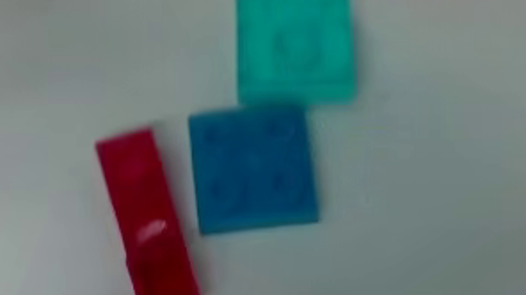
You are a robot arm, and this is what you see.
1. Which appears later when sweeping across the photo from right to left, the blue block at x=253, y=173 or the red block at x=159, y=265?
the red block
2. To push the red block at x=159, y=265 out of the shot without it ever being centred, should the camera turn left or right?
right
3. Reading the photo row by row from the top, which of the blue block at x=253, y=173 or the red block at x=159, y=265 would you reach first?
the blue block
